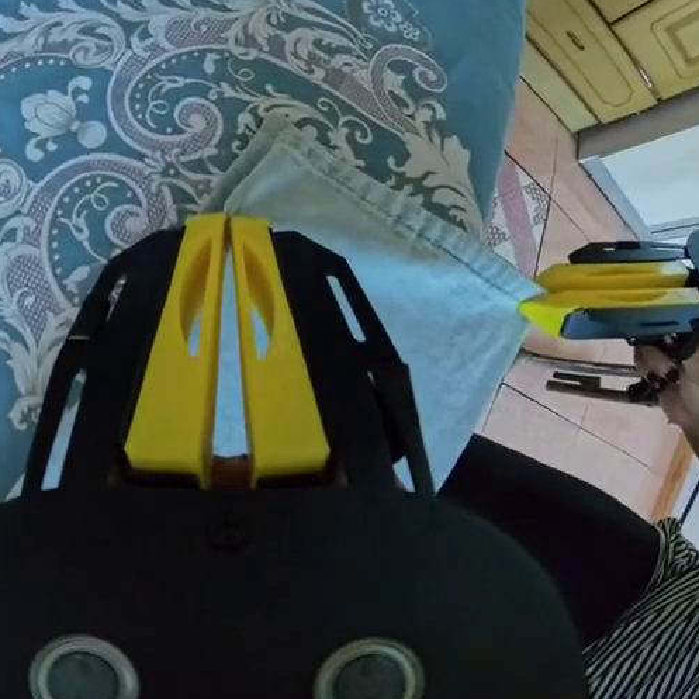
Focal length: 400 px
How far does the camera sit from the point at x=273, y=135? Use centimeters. The depth is 34.6 centimeters.
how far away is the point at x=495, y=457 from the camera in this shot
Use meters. Depth: 0.564 meters.
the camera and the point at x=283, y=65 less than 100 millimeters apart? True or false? false
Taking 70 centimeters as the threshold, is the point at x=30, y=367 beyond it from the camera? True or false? false
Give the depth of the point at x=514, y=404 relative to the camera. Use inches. Around 78.2 inches.
